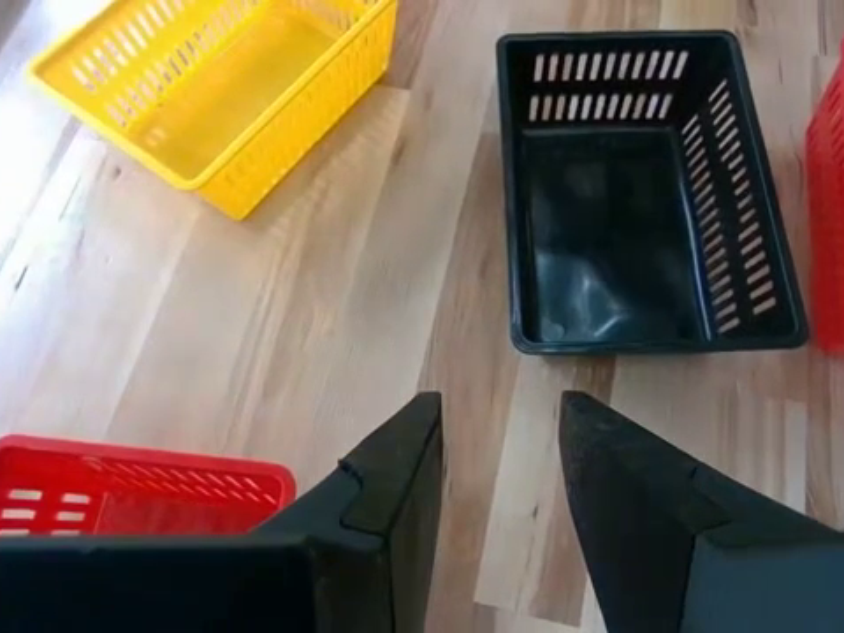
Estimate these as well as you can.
For this frame, decide whether the end effector is aligned with the black basket @ <653, 271> to within 2 inches. True or false?
Answer: False.
how should u move the fingers to reach the yellow basket @ <211, 81> (side, height, depth)
Use inches. Tell me briefly.
Answer: 6.0 inches to the left, 2.9 inches up and 10.2 inches forward to get there.
